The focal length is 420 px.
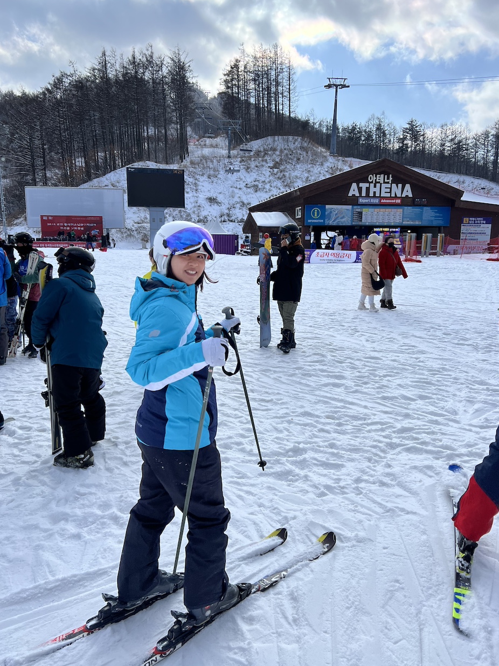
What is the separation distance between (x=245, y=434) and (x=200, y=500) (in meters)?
2.31

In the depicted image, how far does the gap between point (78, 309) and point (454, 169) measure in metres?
84.4

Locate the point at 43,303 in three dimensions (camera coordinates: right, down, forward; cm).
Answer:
(-157, -23, 322)

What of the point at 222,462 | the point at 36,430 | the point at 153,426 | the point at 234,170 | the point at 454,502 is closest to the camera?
the point at 153,426

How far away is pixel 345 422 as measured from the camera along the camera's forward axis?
4366 mm

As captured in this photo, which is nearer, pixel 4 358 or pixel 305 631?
pixel 305 631

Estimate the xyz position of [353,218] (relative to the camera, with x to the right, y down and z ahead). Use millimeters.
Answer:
(7014, -7758, 28423)

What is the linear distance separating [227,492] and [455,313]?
837 cm

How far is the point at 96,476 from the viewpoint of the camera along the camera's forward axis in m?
3.38

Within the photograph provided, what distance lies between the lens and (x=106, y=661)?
1.84 metres

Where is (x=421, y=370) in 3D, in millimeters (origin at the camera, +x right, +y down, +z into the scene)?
(2400, 528, 5880)

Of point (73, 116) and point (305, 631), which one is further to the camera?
point (73, 116)

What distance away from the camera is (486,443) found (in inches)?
151

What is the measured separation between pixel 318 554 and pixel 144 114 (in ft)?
200

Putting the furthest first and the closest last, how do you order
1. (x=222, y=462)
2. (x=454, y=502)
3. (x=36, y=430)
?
(x=36, y=430) → (x=222, y=462) → (x=454, y=502)

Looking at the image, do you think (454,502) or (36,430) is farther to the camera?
(36,430)

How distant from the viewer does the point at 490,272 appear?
17110 mm

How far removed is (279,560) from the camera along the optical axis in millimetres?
2469

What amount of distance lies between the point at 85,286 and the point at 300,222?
1020 inches

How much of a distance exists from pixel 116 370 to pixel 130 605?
4233 mm

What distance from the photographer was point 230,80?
211 feet

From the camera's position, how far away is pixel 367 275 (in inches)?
374

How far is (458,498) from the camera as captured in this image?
3.02 m
